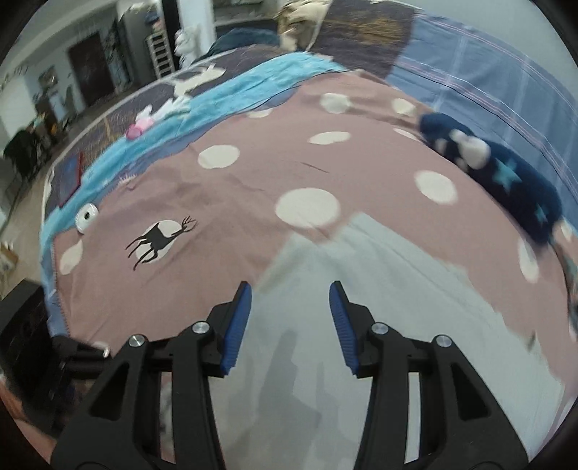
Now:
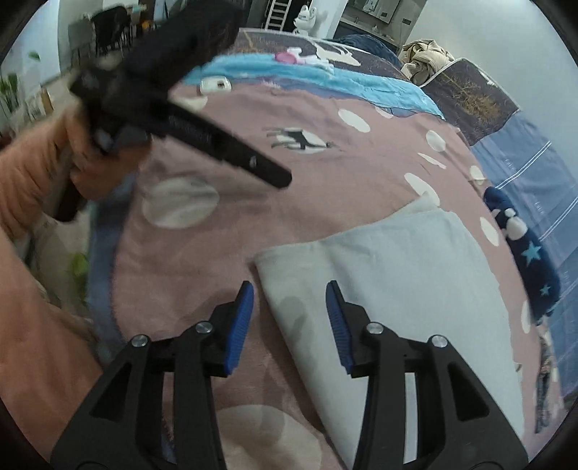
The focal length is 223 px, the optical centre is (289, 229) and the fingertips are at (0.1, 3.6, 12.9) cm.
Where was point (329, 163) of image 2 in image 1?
[180, 259]
